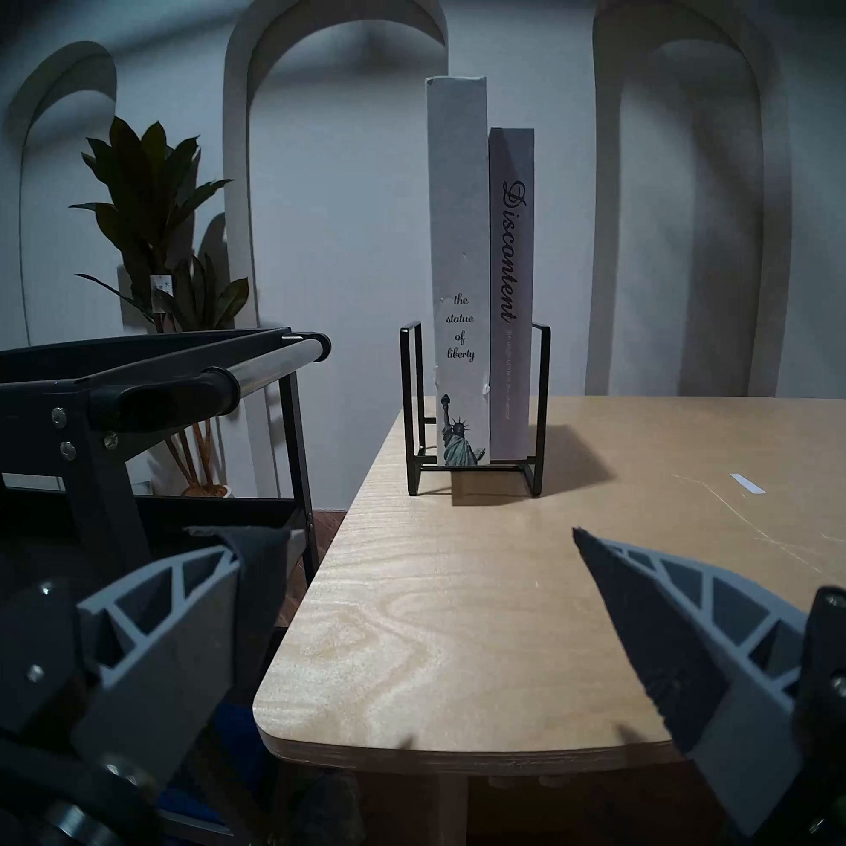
1. Check this for me: is the thick white book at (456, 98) narrower than 7.2 cm? Reply YES or NO.
YES
2. Which is it in the photo: is the rack at (418, 462) up or down from the thick white book?
Down
3. To be at the rack at (418, 462), must the thick white book go farther from the camera or closer to it?
Farther
